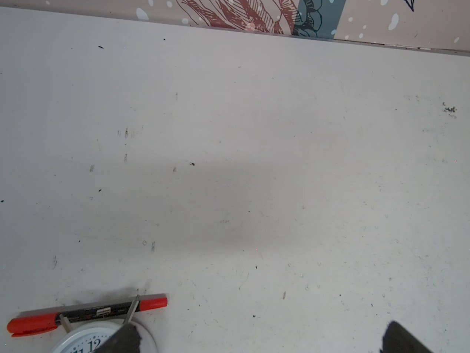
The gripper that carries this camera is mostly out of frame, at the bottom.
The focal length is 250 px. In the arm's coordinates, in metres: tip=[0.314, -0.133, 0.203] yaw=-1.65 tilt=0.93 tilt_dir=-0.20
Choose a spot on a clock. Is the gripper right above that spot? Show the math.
Clock: pixel (86, 337)
Where the gripper would land: (228, 327)
Offset right in the image ≈ -0.120 m
Offset up in the image ≈ -0.005 m
Image right, in the arm's axes = (cos(yaw), sin(yaw)) = (cos(-1.65), sin(-1.65)) = (-0.079, -0.997)
Image up, in the arm's axes = (-sin(yaw), cos(yaw)) = (0.997, -0.079)
Move = offset right × image right + offset up × image up = -0.120 × (-0.079, -0.997) + (-0.005) × (0.997, -0.079) = (0.004, 0.120) m
New position = tip + move = (0.314, -0.133) + (0.004, 0.120) = (0.318, -0.013) m
Distance to move = √(0.004² + 0.120²) = 0.120 m
Lined up (within 0.02 m)? 0.120 ≥ 0.02, so no
